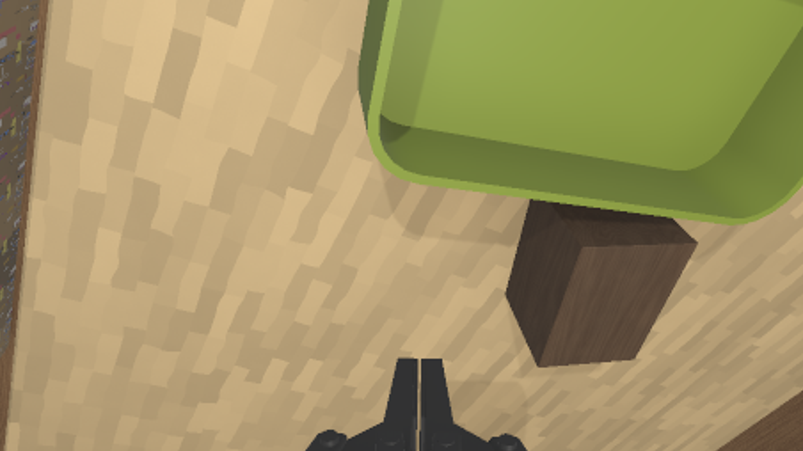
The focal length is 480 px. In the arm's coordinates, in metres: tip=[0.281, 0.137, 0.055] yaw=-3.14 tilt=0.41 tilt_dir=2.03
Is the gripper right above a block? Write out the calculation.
Block: pixel (592, 281)
Where the gripper would land: (380, 195)
Offset right in the picture ≈ 0.096 m
Offset up in the picture ≈ -0.019 m
Picture right, in the arm's axes = (cos(yaw), sin(yaw)) = (cos(-3.14), sin(-3.14)) = (-1.000, -0.002)
Picture up, in the arm's axes = (-sin(yaw), cos(yaw)) = (0.002, -1.000)
Move = offset right × picture right + offset up × picture up = 0.096 × (-1.000, -0.002) + (-0.019) × (0.002, -1.000) = (-0.096, 0.019) m
Goal = tip + move = (0.281, 0.137) + (-0.096, 0.019) = (0.185, 0.156) m
Length of the move = √((-0.096)² + 0.019²) = 0.098 m
Lined up (within 0.02 m)? 0.098 ≥ 0.02, so no
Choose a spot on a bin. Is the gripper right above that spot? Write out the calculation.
Bin: pixel (652, 9)
Where the gripper would land: (380, 195)
Offset right in the picture ≈ 0.126 m
Offset up in the picture ≈ 0.089 m
Picture right, in the arm's axes = (cos(yaw), sin(yaw)) = (cos(-3.14), sin(-3.14)) = (-1.000, -0.002)
Picture up, in the arm's axes = (-sin(yaw), cos(yaw)) = (0.002, -1.000)
Move = offset right × picture right + offset up × picture up = 0.126 × (-1.000, -0.002) + 0.089 × (0.002, -1.000) = (-0.126, -0.089) m
Goal = tip + move = (0.281, 0.137) + (-0.126, -0.089) = (0.155, 0.048) m
Length of the move = √((-0.126)² + (-0.089)²) = 0.154 m
Lined up (within 0.02 m)? 0.154 ≥ 0.02, so no
